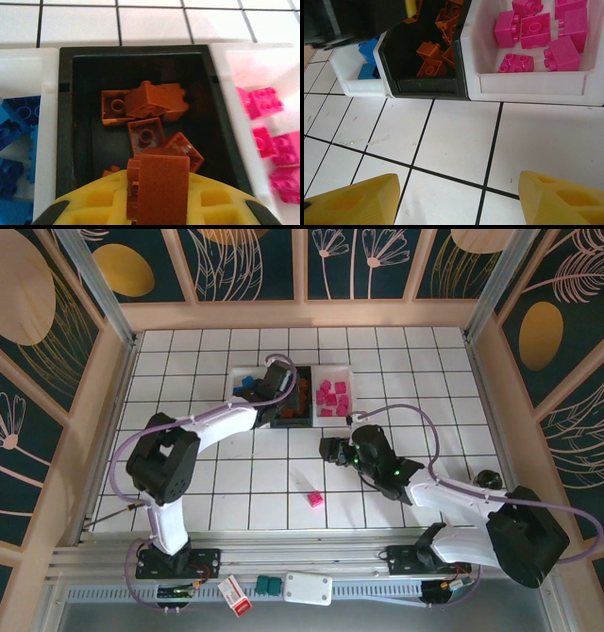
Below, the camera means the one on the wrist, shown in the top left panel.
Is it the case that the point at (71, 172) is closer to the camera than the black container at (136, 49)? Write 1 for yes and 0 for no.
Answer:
1
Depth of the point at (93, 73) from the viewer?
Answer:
It's 5.8 inches away.
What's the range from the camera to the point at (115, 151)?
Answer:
Roughly 7.3 inches.
